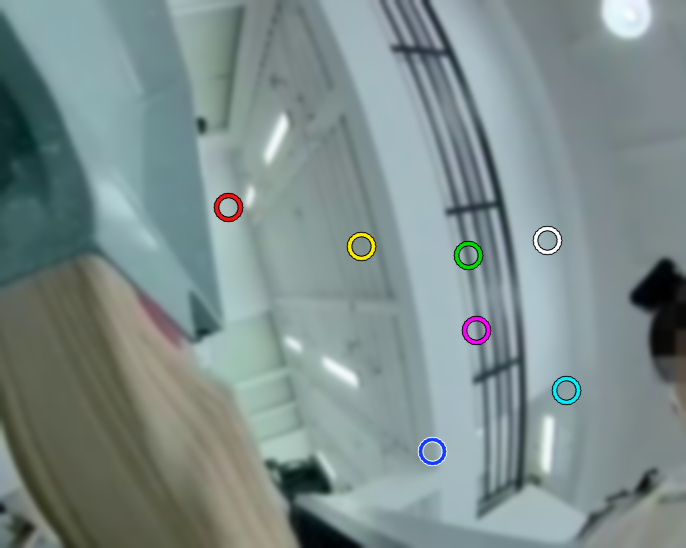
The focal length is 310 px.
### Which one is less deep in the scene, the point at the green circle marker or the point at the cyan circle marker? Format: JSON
{"answer": "point at the green circle marker"}

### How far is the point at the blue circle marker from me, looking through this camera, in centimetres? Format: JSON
{"answer_cm": 196}

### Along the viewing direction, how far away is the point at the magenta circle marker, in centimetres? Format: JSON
{"answer_cm": 220}

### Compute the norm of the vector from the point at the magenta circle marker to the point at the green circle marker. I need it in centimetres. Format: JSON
{"answer_cm": 52}

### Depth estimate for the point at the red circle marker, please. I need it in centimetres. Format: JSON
{"answer_cm": 499}

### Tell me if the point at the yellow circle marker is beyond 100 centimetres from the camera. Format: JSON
{"answer": true}

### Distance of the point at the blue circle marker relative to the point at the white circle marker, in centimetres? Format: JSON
{"answer_cm": 199}

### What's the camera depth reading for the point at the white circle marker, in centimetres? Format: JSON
{"answer_cm": 262}

